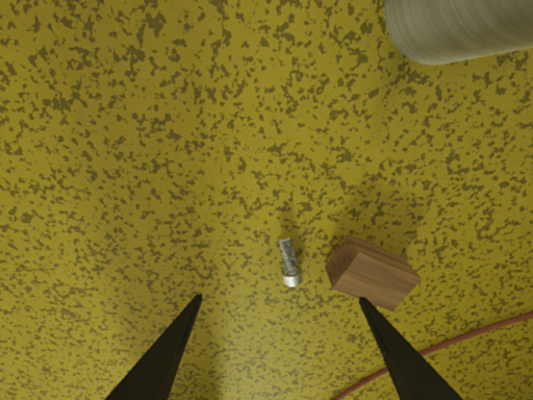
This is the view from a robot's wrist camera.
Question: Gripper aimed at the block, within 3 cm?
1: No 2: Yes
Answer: 1

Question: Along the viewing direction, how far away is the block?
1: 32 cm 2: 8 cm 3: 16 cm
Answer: 3

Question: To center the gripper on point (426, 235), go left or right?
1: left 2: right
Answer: 2

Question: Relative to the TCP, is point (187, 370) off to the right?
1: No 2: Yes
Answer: 1

